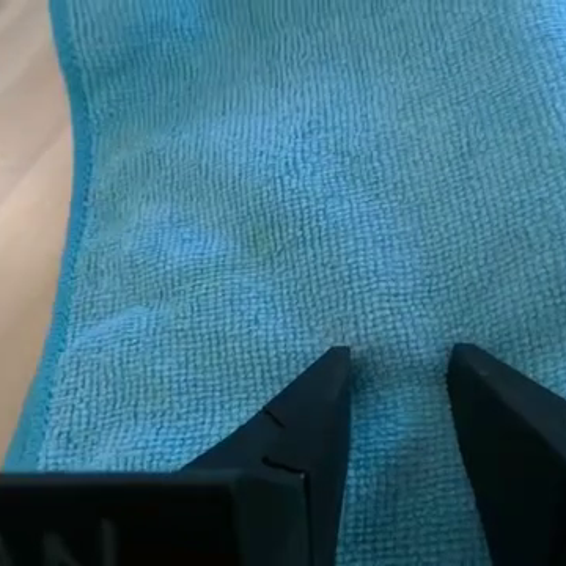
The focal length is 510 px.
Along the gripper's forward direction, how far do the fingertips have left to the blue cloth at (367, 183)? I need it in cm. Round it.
3 cm
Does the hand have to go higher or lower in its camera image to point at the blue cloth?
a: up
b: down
a
